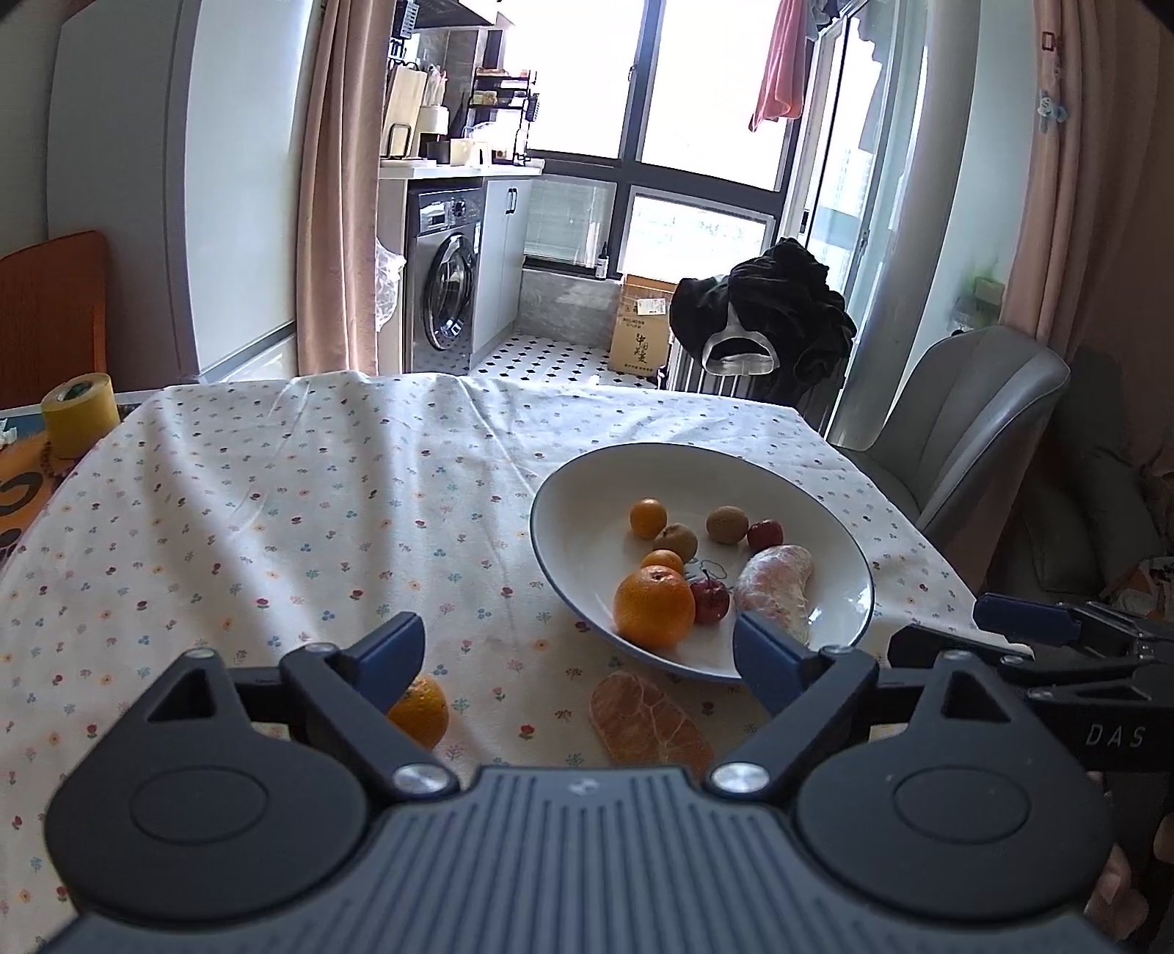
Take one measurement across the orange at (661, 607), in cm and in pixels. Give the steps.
True size ≈ 4.0 cm
Opposite edges: (613, 607), (694, 607)
Apparent size = 694 - 613 = 81 px
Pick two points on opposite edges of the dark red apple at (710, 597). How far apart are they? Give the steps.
True size ≈ 2.6 cm
Opposite edges: (708, 575), (714, 622)
Apparent size = √((714 - 708)² + (622 - 575)²) = 47 px
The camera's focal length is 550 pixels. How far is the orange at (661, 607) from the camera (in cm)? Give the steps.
Distance = focal length · true size / apparent size = 550 · 4.0 / 81 = 27.2 cm
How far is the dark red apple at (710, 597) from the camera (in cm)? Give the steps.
Distance = focal length · true size / apparent size = 550 · 2.6 / 47 = 30.4 cm
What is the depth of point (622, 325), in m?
2.46
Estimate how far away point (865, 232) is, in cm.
130.7
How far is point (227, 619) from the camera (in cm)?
23.6
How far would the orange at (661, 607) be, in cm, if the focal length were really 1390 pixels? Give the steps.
Distance = focal length · true size / apparent size = 1390 · 4.0 / 81 = 68.6 cm
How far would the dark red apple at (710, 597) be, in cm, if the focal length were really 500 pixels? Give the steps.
Distance = focal length · true size / apparent size = 500 · 2.6 / 47 = 27.7 cm
